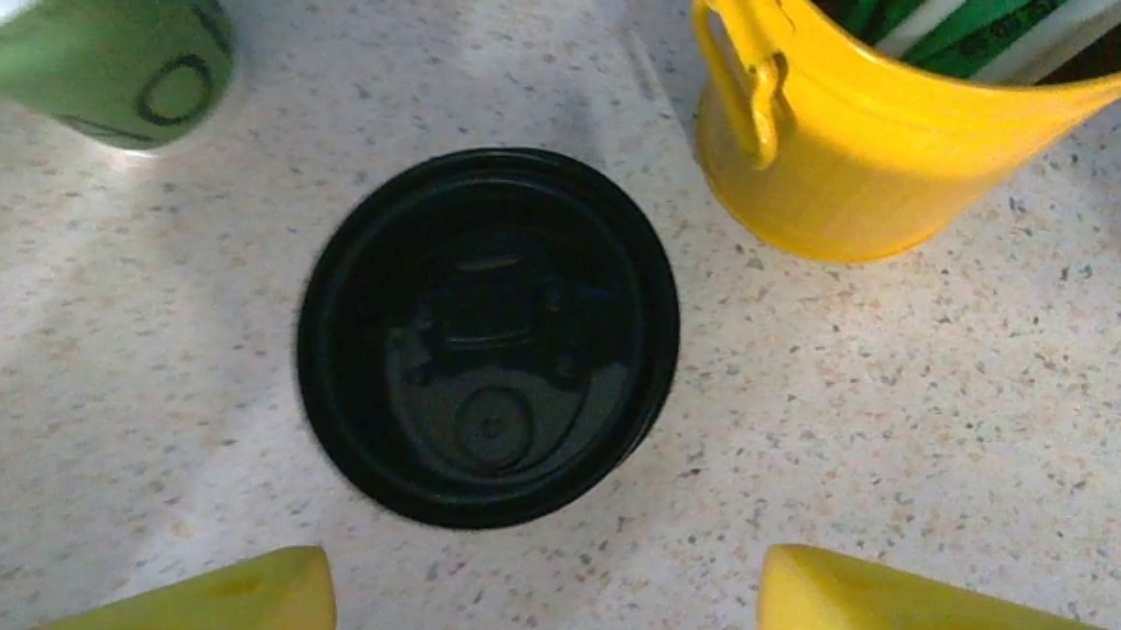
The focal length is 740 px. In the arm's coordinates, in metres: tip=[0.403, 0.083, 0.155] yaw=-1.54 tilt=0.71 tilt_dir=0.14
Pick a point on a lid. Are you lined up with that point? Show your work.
Lid: pixel (490, 323)
Going straight down, the gripper lands at: (584, 530)
Offset right in the picture: about -0.020 m
Offset up in the picture: about 0.054 m
Picture right, in the arm's axes = (cos(yaw), sin(yaw)) = (cos(-1.54), sin(-1.54)) = (0.031, -1.000)
Picture up, in the arm's axes = (-sin(yaw), cos(yaw)) = (1.000, 0.031)
Move = offset right * picture right + offset up * picture up = -0.020 * (0.031, -1.000) + 0.054 * (1.000, 0.031) = (0.053, 0.022) m
Goal = tip + move = (0.403, 0.083) + (0.053, 0.022) = (0.456, 0.105) m
Distance to move = sqrt(0.053^2 + 0.022^2) = 0.057 m
Lined up (within 0.02 m)? 0.057 >= 0.02, so no
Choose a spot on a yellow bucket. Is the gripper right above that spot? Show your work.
Yellow bucket: pixel (844, 152)
Going straight down, the gripper lands at: (584, 530)
Offset right in the picture: about 0.063 m
Offset up in the picture: about 0.083 m
Picture right, in the arm's axes = (cos(yaw), sin(yaw)) = (cos(-1.54), sin(-1.54)) = (0.031, -1.000)
Picture up, in the arm's axes = (-sin(yaw), cos(yaw)) = (1.000, 0.031)
Move = offset right * picture right + offset up * picture up = 0.063 * (0.031, -1.000) + 0.083 * (1.000, 0.031) = (0.085, -0.060) m
Goal = tip + move = (0.403, 0.083) + (0.085, -0.060) = (0.488, 0.023) m
Distance to move = sqrt(0.085^2 + (-0.060)^2) = 0.104 m
Lined up (within 0.02 m)? 0.104 >= 0.02, so no
